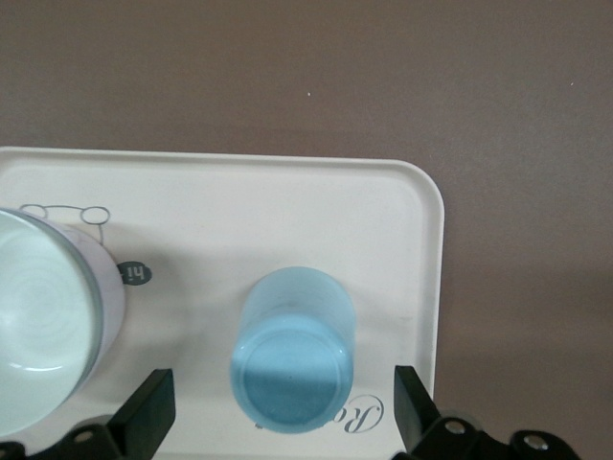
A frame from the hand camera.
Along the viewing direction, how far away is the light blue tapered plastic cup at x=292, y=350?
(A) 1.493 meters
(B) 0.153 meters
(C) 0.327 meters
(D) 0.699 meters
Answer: B
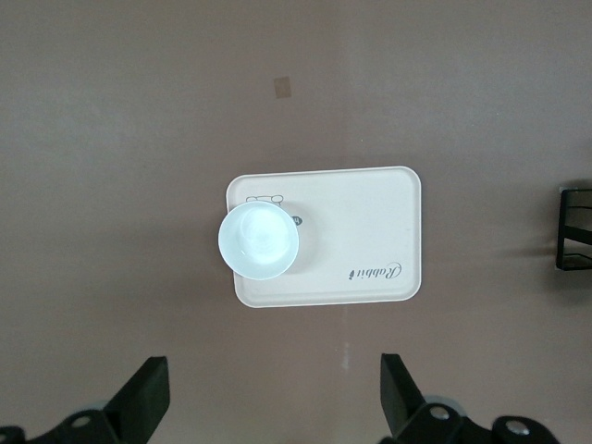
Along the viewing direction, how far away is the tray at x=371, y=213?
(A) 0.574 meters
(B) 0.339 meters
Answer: A
